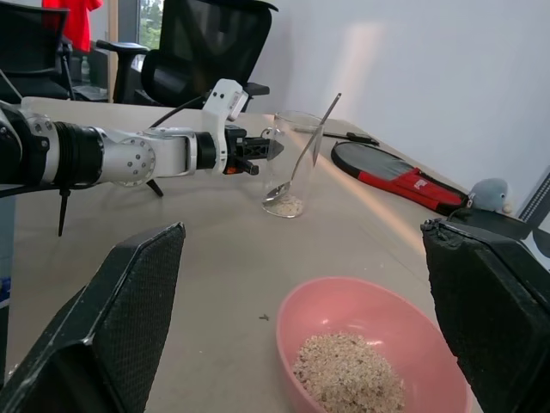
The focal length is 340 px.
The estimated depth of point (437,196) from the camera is 23 in.
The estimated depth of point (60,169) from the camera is 12 in.
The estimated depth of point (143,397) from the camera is 3 in.
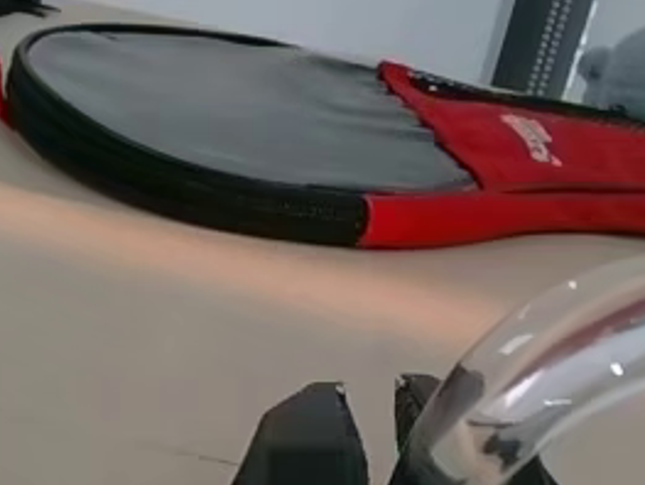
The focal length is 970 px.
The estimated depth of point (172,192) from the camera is 11 in.
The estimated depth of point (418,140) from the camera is 14 in.
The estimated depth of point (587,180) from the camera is 14 in.
